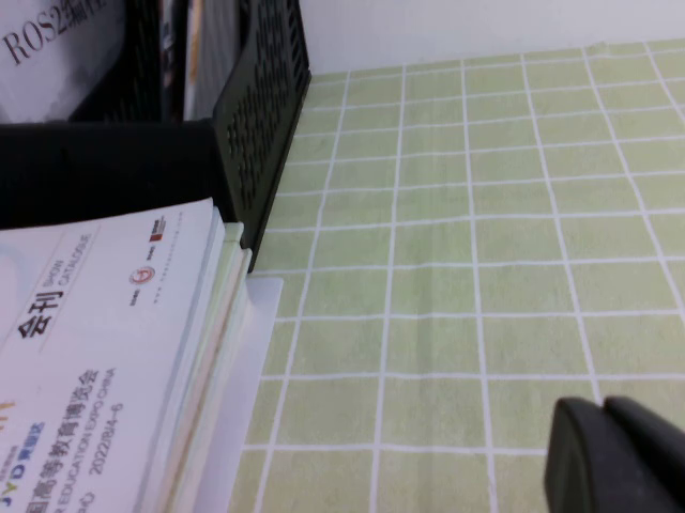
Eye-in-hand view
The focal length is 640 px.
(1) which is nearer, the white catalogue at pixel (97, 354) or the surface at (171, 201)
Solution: the white catalogue at pixel (97, 354)
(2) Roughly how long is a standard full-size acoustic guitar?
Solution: About one metre
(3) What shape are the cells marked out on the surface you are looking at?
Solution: They are squares.
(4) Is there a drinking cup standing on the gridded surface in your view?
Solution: No, there is no cup on the gridded surface.
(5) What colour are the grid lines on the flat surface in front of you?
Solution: White
